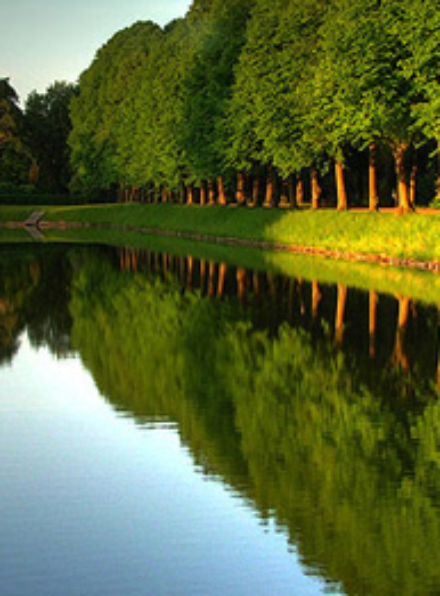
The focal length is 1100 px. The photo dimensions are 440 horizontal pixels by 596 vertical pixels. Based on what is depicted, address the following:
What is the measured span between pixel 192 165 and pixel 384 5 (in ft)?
105

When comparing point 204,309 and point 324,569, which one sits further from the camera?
point 204,309

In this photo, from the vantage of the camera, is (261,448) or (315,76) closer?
(261,448)

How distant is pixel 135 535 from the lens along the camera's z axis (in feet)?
26.5

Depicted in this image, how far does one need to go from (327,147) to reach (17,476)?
4172 centimetres

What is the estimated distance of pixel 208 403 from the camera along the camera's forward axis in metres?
13.1

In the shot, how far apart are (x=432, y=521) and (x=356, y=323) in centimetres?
1327

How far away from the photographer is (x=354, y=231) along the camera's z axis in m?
45.3

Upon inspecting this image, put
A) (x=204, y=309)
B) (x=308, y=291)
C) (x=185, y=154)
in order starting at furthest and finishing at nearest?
1. (x=185, y=154)
2. (x=308, y=291)
3. (x=204, y=309)

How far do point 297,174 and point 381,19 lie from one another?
20770mm

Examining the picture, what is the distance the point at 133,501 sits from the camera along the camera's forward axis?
8951 mm

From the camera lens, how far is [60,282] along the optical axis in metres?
34.0

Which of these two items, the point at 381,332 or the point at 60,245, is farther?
the point at 60,245

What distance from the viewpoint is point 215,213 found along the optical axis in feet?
220

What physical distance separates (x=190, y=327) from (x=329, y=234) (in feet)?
91.1

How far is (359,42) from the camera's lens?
142 ft

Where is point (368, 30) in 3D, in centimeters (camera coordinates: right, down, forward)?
(587, -1057, 4330)

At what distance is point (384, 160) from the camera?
184ft

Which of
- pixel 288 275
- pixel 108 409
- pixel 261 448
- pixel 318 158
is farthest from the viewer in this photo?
pixel 318 158

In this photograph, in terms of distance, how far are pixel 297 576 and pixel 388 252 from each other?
34633 millimetres

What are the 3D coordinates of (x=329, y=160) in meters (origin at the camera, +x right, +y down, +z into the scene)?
(5.75, -7.21, 57.78)

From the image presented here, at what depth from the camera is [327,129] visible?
48536 millimetres

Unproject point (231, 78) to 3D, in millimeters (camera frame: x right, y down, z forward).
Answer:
(735, -14156, 70581)
